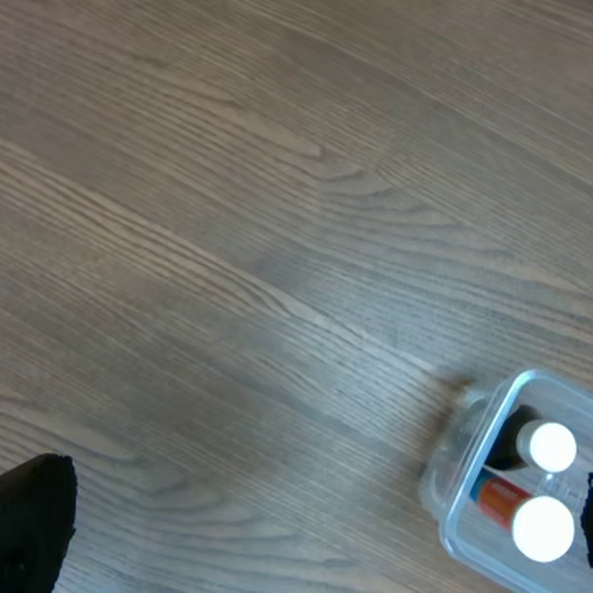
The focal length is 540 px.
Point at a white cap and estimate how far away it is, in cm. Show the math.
Pixel: (544, 521)
Endpoints: (520, 505), (565, 551)
Size in pixels = √((565 - 520)² + (551 - 505)²) = 64 px
Actual size ≈ 3.5 cm
Distance from the camera = focal length × actual size / size in pixels = 540 × 3.5 / 64 = 29.5 cm
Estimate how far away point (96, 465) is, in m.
0.397
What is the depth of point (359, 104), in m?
0.457
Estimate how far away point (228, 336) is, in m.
0.420
